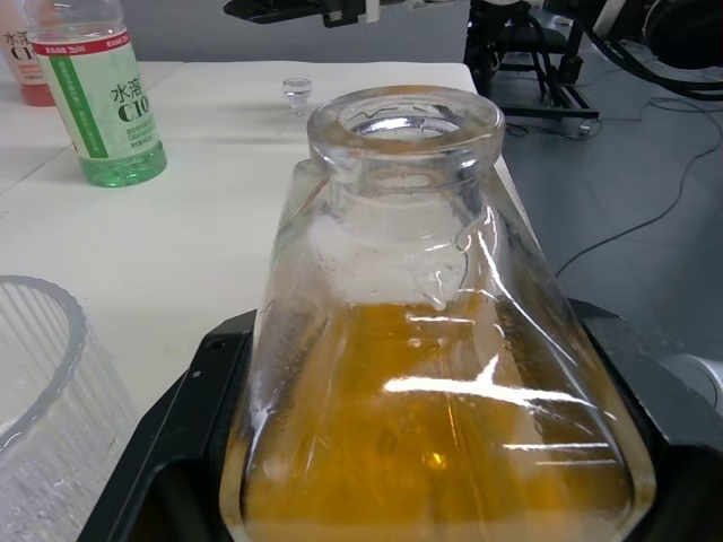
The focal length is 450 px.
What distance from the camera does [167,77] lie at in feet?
1.86

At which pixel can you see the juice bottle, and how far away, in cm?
[107, 96], 31.2 cm

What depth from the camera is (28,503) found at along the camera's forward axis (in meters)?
0.09

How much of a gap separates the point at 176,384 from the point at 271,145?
364mm

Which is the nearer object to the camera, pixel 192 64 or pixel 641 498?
pixel 641 498

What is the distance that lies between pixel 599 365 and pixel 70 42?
14.06 inches

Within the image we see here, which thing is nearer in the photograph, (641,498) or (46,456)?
(641,498)

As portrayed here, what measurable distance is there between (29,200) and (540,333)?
386 millimetres

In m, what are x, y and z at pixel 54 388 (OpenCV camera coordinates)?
(-0.060, 0.023, 0.087)

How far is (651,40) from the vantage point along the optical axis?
0.33m

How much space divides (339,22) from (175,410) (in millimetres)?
358

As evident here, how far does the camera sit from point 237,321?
0.08 metres

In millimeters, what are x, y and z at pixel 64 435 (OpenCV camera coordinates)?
(-62, 34, 92)

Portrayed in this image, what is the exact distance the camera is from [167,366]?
0.21 metres

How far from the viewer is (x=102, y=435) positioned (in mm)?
104

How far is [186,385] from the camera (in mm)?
66

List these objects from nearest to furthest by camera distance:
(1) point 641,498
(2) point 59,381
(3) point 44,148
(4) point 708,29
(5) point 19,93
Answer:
(1) point 641,498, (2) point 59,381, (4) point 708,29, (3) point 44,148, (5) point 19,93

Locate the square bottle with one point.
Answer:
(434, 374)

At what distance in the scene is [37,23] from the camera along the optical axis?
282mm
